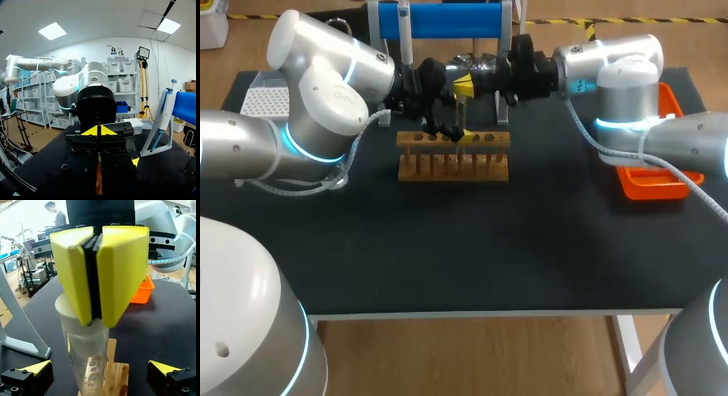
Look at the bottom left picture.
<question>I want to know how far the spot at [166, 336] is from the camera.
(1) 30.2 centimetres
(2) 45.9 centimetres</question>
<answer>1</answer>
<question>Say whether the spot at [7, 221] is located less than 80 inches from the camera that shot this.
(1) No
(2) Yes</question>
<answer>1</answer>
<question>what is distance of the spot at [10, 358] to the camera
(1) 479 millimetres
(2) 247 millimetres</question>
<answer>2</answer>
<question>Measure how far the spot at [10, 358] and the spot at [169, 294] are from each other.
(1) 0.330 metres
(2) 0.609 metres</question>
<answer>2</answer>
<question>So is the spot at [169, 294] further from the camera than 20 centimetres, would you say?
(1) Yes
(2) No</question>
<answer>1</answer>
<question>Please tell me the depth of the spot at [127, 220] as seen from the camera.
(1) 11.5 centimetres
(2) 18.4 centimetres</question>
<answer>1</answer>
